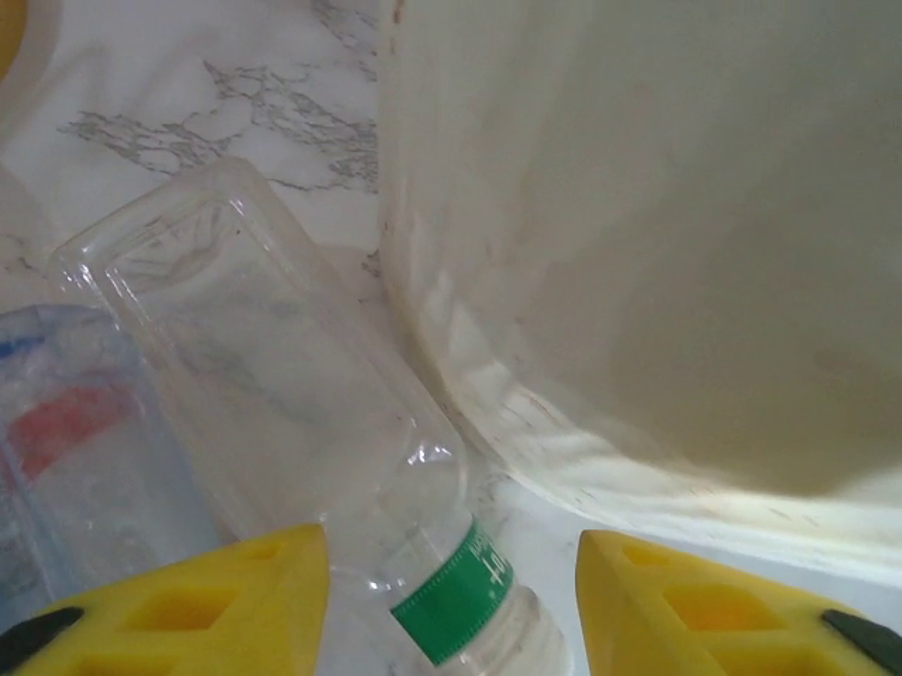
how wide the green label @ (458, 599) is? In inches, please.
Close to 0.7 in.

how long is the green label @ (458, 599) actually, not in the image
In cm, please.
Around 3.0 cm, longest side.

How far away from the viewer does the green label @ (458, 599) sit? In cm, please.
Roughly 13.7 cm.

